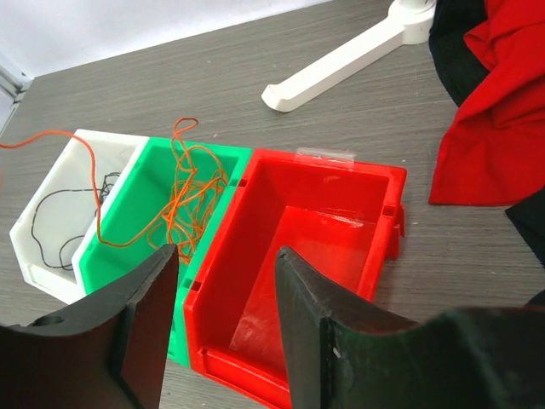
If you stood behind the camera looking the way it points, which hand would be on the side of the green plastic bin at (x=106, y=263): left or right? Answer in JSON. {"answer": "left"}
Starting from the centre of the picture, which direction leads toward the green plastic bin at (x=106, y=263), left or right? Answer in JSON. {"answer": "left"}
